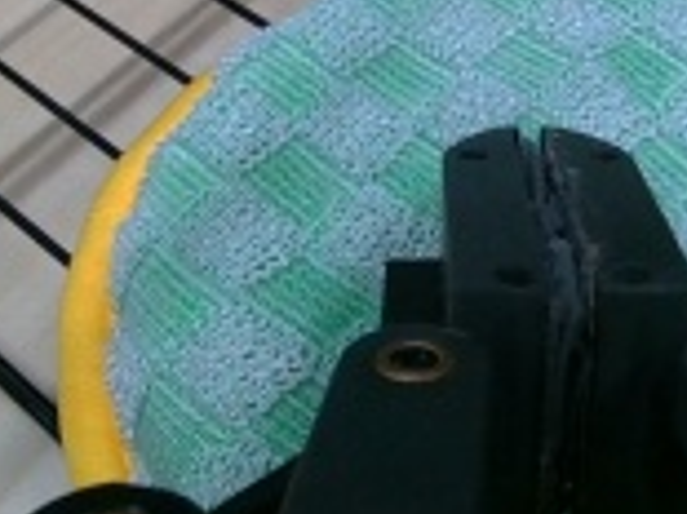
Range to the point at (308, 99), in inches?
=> About 5.3 inches.
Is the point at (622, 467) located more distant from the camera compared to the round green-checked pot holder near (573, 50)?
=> No.
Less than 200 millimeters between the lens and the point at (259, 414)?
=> Yes.
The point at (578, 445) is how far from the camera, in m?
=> About 0.083 meters.
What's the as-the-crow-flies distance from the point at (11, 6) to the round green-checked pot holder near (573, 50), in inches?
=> About 5.9 inches.
